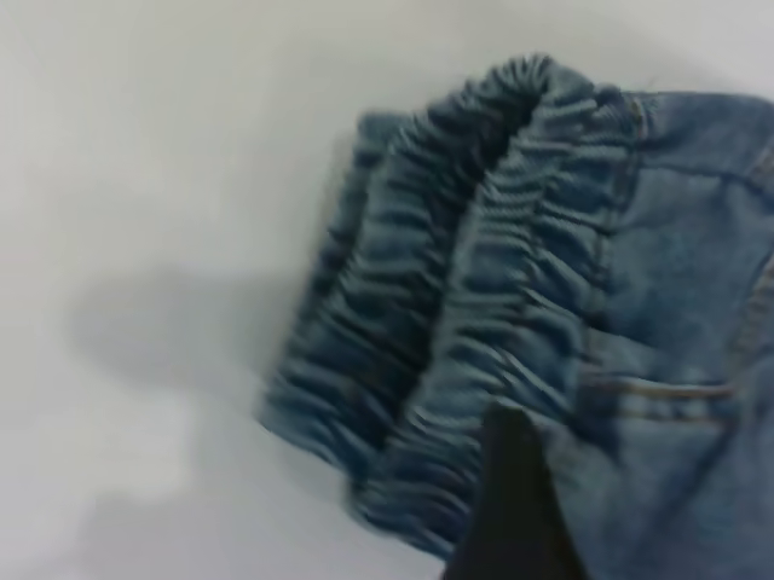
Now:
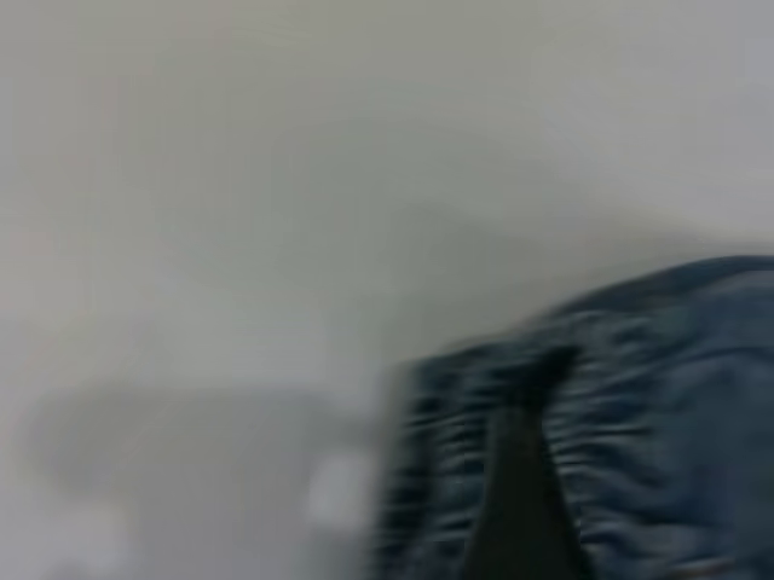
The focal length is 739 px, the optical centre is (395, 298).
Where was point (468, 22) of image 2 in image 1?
out of view
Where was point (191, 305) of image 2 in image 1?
[152, 28]
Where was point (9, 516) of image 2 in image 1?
out of view
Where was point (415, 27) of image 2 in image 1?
out of view
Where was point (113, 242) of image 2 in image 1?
out of view
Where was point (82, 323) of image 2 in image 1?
[31, 19]
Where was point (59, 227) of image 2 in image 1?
out of view
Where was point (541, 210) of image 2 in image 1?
[569, 22]
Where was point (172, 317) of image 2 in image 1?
[129, 36]
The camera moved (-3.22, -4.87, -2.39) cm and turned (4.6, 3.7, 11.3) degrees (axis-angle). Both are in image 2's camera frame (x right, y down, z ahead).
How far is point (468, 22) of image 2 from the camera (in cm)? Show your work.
In image 1: out of view, so can't triangulate
Depth by eye ≈ 30.4 cm
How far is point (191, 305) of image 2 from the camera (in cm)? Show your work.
In image 1: (152, 28)
Lens distortion: small
Corrected for the turn = (152, 28) rotated by (-4.6, -3.7, -11.3) degrees = (61, 144)
Disparity in y = 144 - 305 = -161 px
Pixels from centre = 144 - 298 = -154 px
Depth = (focal length · move down - pixels from centre · move ahead) / disparity = (739 · (-4.87) - (-154) · (-2.39)) / (-161) = (-3598.93 - 368.06) / (-161) = -3966.99 / (-161) = 24.6 cm
